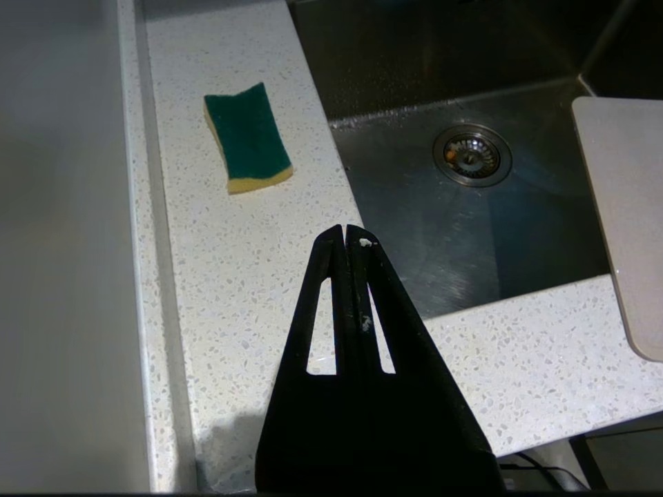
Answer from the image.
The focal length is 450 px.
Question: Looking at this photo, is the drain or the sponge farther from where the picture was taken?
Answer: The drain is more distant.

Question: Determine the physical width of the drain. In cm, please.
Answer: 11.7cm or so.

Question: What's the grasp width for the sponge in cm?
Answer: Maybe 5.1cm.

